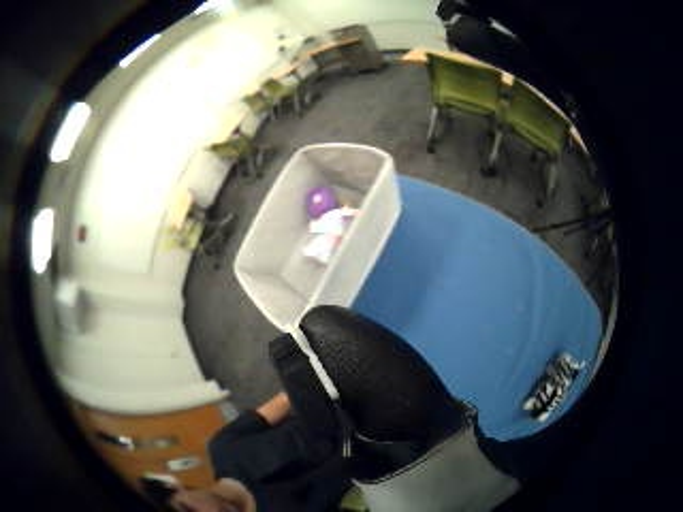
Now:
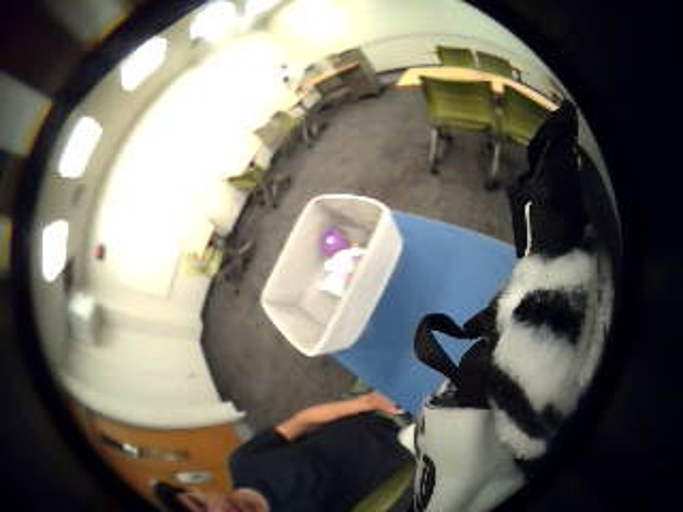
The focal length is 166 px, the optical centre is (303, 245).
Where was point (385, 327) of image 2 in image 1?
[377, 301]
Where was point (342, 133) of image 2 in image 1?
[336, 105]
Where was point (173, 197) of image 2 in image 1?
[153, 166]
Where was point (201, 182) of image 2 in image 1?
[183, 150]
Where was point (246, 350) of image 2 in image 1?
[227, 326]
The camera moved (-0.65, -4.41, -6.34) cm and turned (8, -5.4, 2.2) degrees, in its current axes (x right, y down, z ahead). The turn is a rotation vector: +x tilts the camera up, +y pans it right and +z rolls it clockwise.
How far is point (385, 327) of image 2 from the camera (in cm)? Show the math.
In image 1: (377, 301)
Lens distortion: too large to triangulate
Depth ≈ 34.7 cm
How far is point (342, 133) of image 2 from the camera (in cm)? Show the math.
In image 1: (336, 105)
Lens distortion: too large to triangulate
Depth ≈ 197.8 cm
